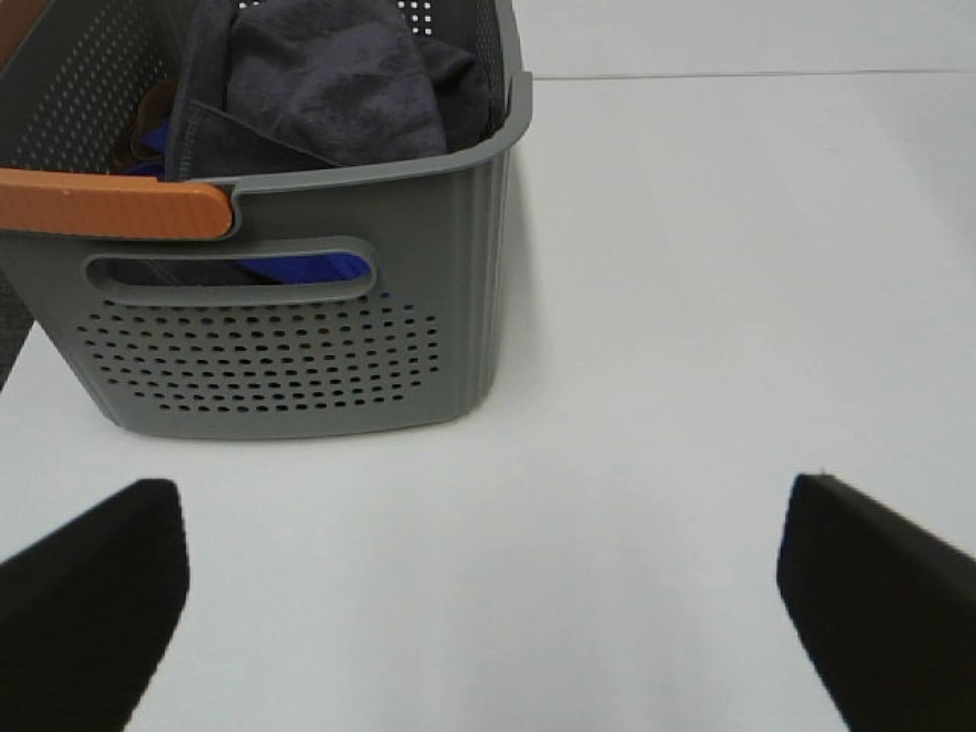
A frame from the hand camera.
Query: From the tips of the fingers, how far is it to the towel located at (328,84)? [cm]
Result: roughly 42.5cm
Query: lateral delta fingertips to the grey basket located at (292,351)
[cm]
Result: 9.0cm to the left
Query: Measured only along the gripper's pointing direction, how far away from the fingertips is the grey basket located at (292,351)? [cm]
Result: roughly 23.7cm
